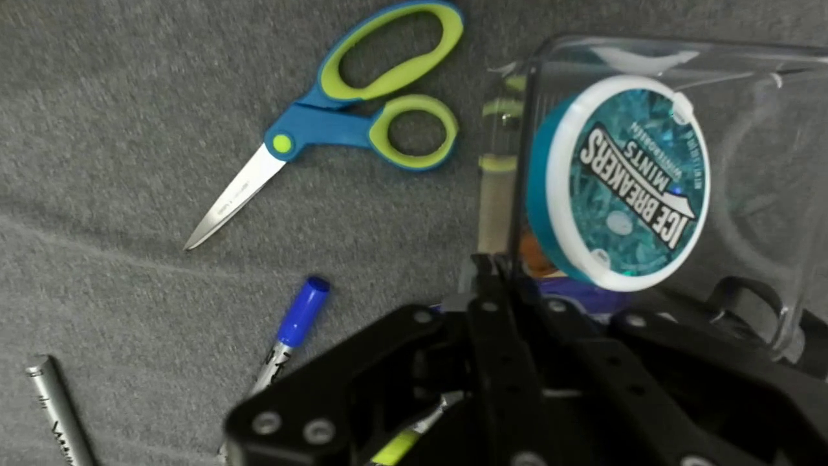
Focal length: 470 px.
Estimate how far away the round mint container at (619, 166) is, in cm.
16.0
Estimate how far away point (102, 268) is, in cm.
30.3
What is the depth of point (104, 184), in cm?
28.2
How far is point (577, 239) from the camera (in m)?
0.16
